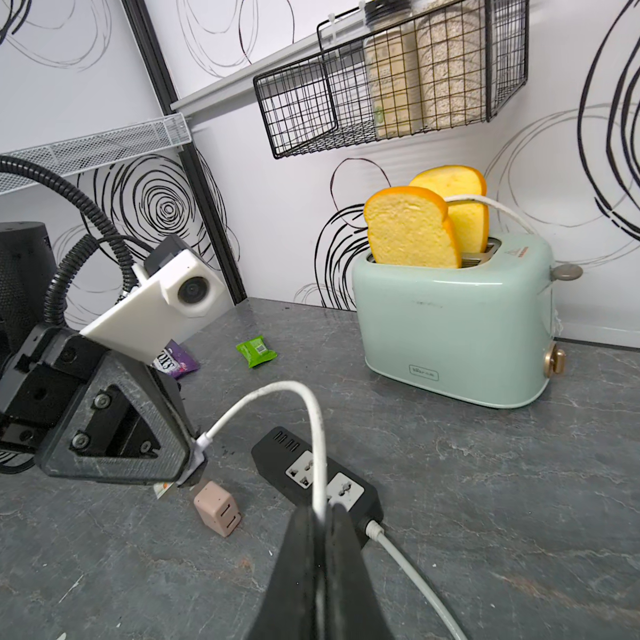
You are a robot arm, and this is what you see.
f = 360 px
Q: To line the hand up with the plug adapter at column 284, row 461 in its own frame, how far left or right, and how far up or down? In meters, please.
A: Left: 0.04 meters and down: 0.22 meters.
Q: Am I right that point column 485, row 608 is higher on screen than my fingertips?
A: No.
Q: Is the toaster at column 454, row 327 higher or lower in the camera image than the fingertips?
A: Higher.
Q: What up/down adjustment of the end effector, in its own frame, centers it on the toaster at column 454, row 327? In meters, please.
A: Down: 0.09 meters.
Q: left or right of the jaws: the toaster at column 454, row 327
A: Right.
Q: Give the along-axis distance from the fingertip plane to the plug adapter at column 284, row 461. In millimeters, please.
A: 224 millimeters.
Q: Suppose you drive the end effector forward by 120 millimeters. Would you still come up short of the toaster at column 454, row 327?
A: Yes.
